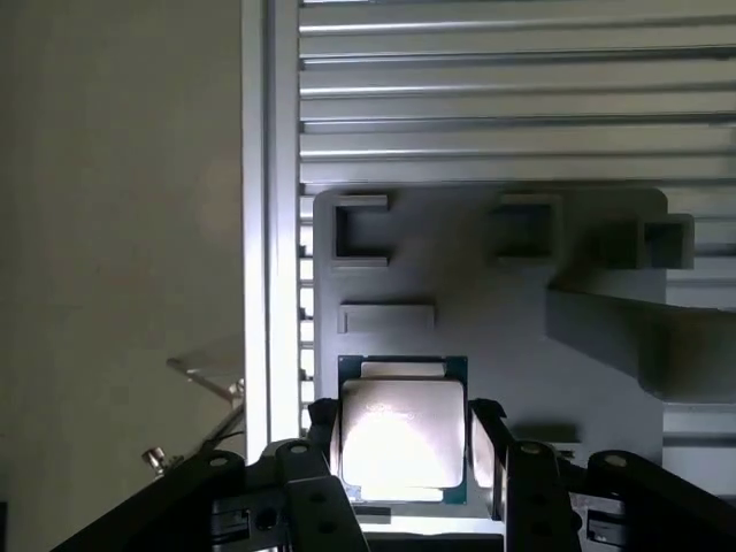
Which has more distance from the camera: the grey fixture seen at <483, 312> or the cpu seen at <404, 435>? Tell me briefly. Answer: The grey fixture, I'd say.
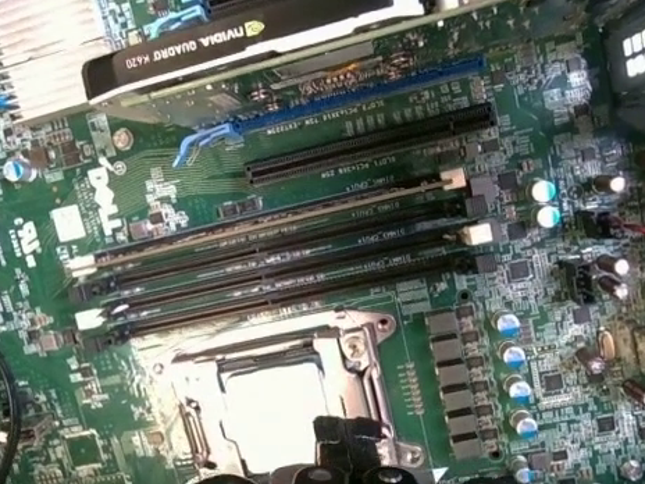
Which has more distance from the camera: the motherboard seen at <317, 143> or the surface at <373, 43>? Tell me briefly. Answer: The motherboard seen at <317, 143>, I'd say.
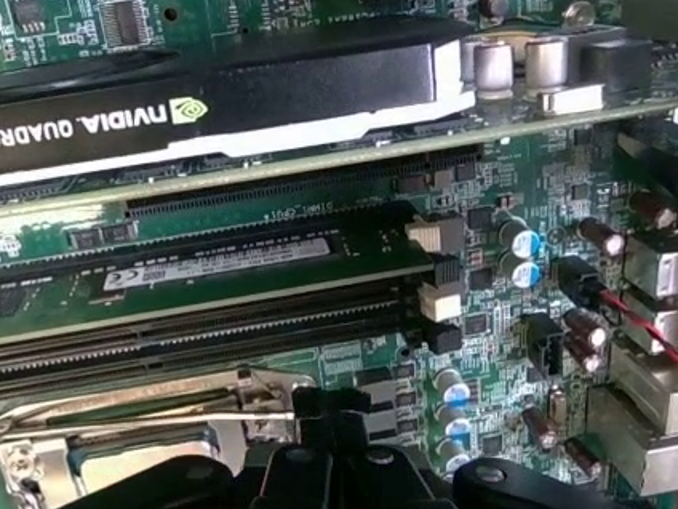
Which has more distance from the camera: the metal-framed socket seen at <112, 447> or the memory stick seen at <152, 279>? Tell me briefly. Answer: The metal-framed socket, I'd say.
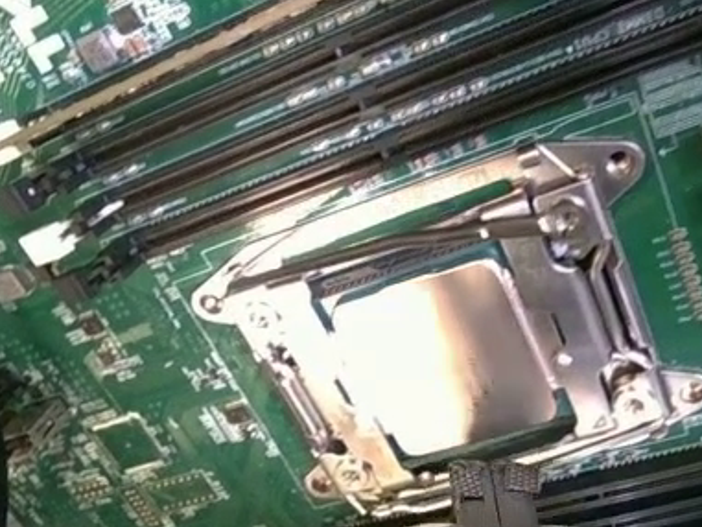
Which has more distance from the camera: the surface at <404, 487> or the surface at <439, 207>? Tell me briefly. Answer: The surface at <404, 487>, I'd say.
